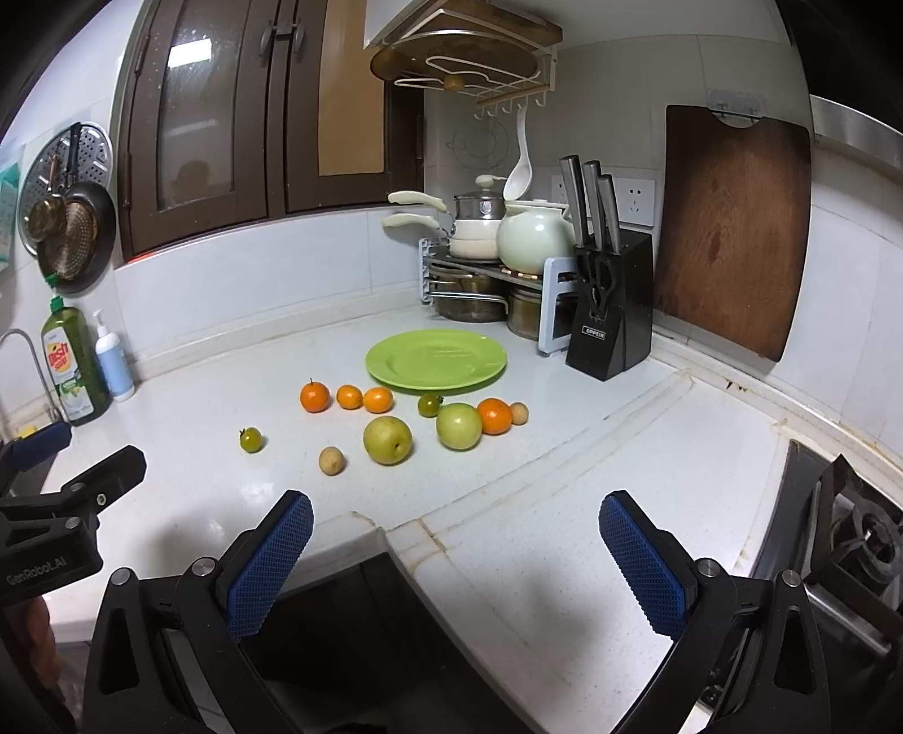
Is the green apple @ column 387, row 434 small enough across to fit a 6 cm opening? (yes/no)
yes
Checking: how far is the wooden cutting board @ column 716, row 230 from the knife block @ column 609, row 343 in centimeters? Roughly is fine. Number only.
27
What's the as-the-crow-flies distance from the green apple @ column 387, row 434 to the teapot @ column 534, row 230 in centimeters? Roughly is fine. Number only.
40
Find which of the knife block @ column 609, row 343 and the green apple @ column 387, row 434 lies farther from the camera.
knife block
